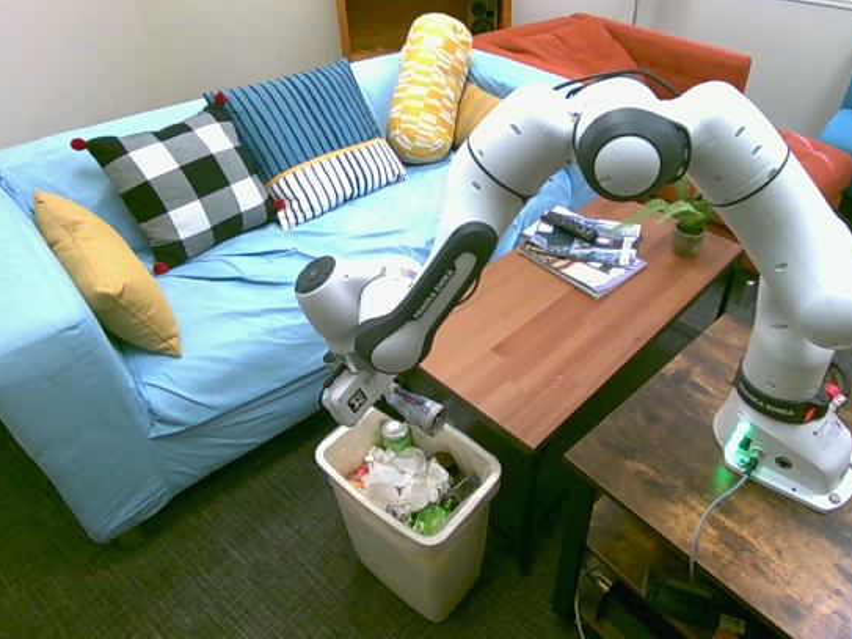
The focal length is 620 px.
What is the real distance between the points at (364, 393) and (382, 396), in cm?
5.0
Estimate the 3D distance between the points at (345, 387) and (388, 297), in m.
0.20
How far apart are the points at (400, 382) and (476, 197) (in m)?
0.43
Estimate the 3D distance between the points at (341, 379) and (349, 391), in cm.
2.2
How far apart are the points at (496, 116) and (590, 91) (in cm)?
12.1
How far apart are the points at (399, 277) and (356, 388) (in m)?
0.21
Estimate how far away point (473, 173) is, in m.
0.75
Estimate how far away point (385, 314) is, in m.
0.80
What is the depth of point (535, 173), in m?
0.74
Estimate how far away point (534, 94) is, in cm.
71.8
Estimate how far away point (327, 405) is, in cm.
93.4
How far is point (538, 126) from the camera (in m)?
0.71
